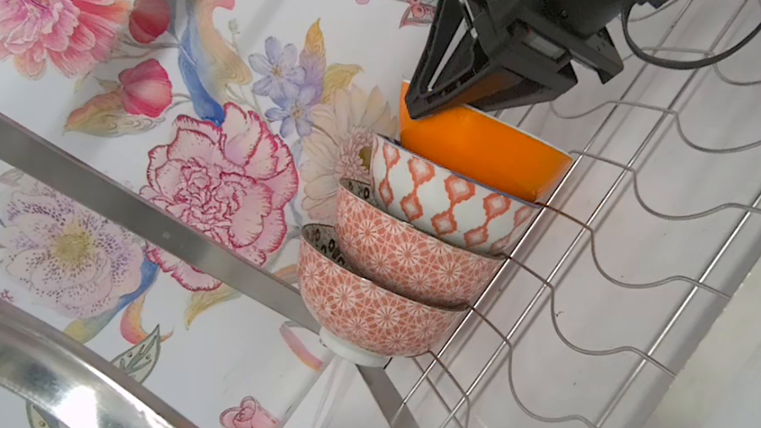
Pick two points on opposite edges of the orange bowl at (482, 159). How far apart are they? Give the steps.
Physical size ≈ 9.7 cm
Edges: (400, 112), (559, 182)
Size in pixels = √((559 - 400)² + (182 - 112)²) = 174 px
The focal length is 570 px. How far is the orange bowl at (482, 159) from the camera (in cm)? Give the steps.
Distance from the camera = focal length · physical size / size in pixels = 570 · 9.7 / 174 = 31.8 cm
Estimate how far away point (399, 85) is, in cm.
53.8
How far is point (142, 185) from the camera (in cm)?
48.1
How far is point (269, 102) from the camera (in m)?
0.500
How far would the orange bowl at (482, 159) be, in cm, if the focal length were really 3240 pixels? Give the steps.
Distance from the camera = focal length · physical size / size in pixels = 3240 · 9.7 / 174 = 180.6 cm
